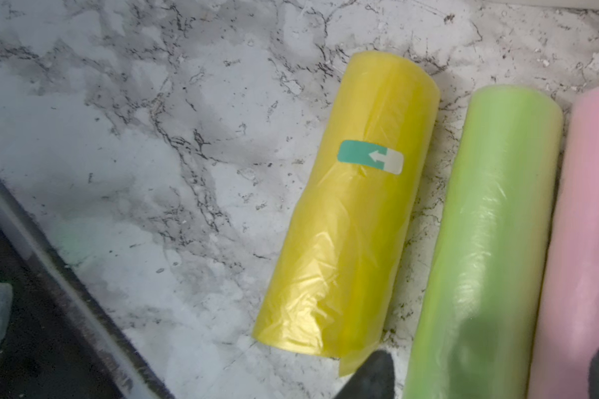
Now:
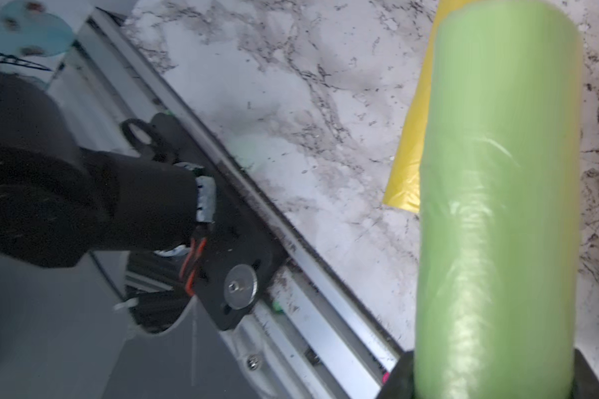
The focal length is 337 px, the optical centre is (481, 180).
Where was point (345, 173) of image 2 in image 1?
[219, 272]
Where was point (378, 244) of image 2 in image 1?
[257, 373]
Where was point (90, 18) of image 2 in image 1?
out of view
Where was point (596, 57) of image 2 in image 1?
hidden
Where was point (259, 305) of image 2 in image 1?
out of view
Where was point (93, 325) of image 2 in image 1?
out of view
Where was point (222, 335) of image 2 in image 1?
out of view
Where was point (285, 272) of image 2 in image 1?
out of view
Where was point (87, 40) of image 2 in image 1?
out of view
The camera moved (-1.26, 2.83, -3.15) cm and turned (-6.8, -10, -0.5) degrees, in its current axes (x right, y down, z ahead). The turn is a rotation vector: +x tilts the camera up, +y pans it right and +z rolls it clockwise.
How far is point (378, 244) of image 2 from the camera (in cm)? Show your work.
In image 1: (257, 373)
Lens distortion: small, but non-square pixels can throw off triangulation
Estimated depth ≈ 23.1 cm
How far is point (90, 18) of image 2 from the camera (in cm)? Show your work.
In image 1: out of view, so can't triangulate
Estimated depth ≈ 38.2 cm
